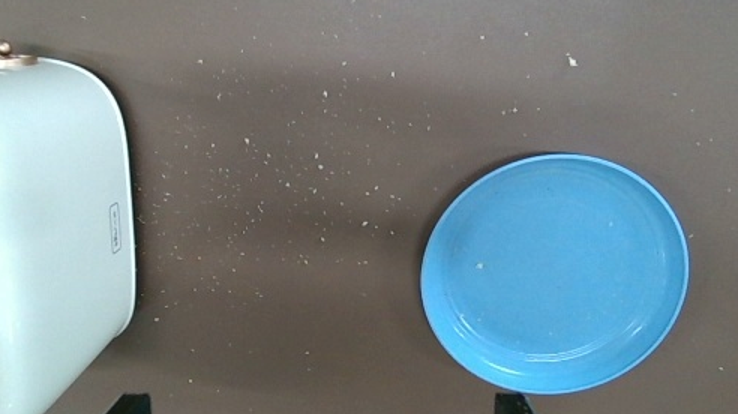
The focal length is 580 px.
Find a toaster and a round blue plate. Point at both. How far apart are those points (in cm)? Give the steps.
Toaster: pixel (5, 231), depth ≈ 30.5 cm
Round blue plate: pixel (555, 273), depth ≈ 45.3 cm
Offset in the image plane ≈ 34.3 cm
Depth offset = 45.3 − 30.5 = 14.8 cm
Total distance = √(offset in the image plane² + depth offset²) = √(34.3² + 14.8²) = 37.4 cm
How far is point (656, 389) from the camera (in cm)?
48.5
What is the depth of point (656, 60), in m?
0.409
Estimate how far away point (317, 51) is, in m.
0.420
